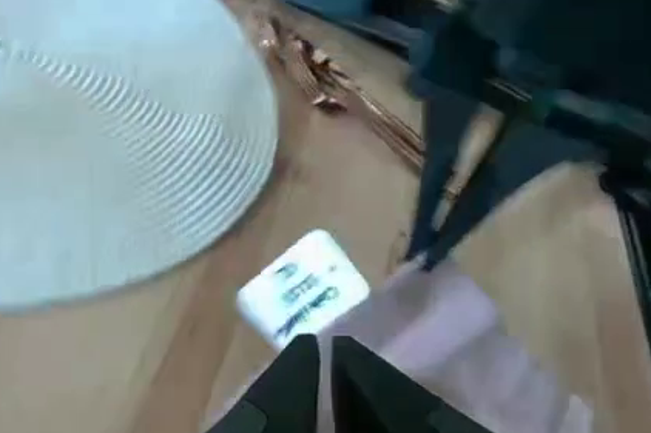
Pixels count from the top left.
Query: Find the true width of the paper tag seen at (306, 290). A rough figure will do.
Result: 3 cm
